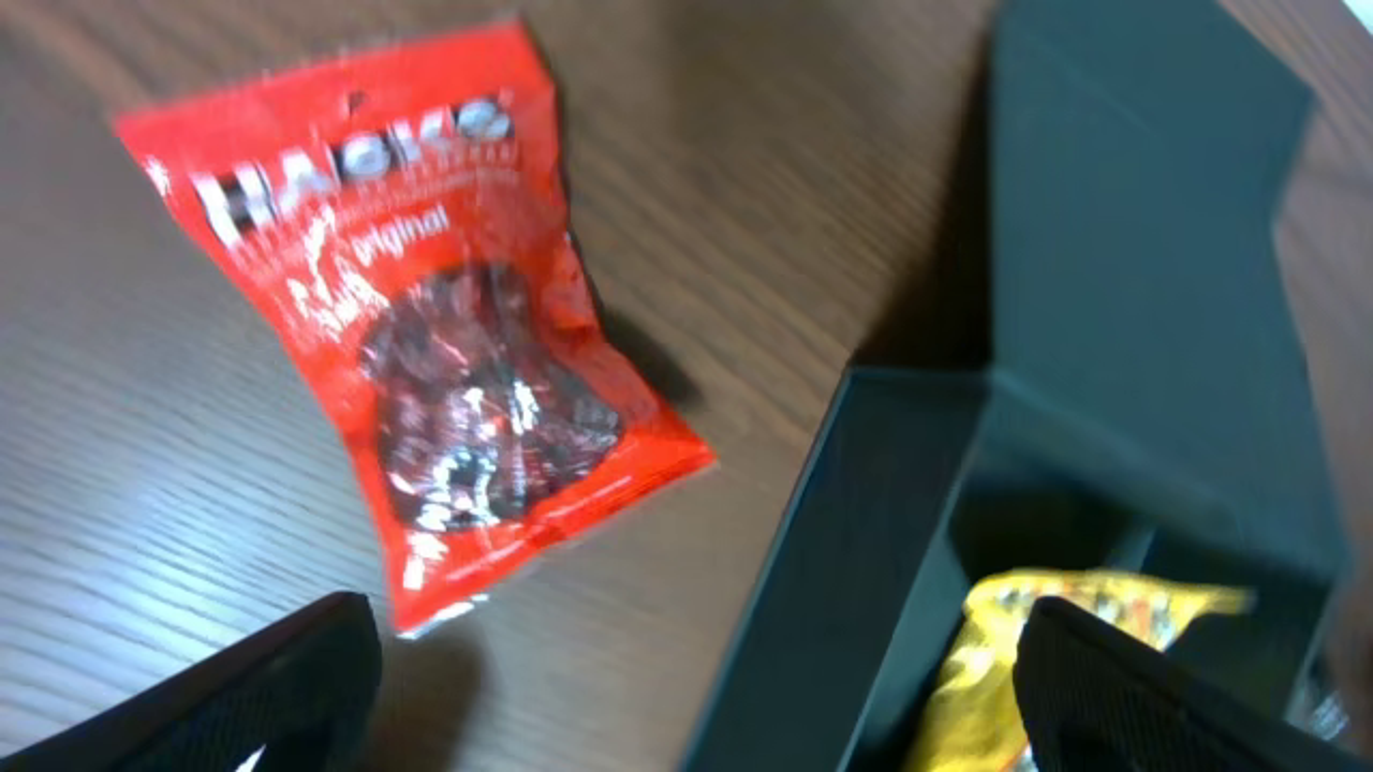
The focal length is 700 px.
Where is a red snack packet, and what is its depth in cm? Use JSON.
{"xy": [355, 174], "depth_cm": 19.4}
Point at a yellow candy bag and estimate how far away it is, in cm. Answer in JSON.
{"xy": [970, 740], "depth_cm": 27.6}
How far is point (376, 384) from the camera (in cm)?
20.7
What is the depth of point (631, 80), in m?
0.24
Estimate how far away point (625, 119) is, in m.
0.24
